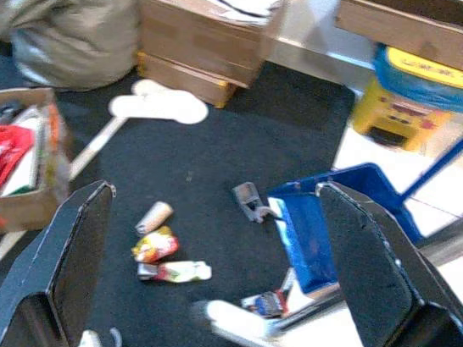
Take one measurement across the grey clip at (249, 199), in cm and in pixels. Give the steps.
Real size ~ 10.3 cm
Endpoints: (239, 185), (263, 218)
Apparent size = sqrt((263 - 239)**2 + (218 - 185)**2) = 41 px
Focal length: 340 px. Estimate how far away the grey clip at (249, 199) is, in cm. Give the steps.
Depth = focal length * real size / apparent size = 340 * 10.3 / 41 = 85.4 cm
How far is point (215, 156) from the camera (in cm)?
97.2
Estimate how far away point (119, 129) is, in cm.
102.0
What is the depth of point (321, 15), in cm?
103.2
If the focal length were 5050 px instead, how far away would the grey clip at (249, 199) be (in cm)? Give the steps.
Depth = focal length * real size / apparent size = 5050 * 10.3 / 41 = 1268.7 cm
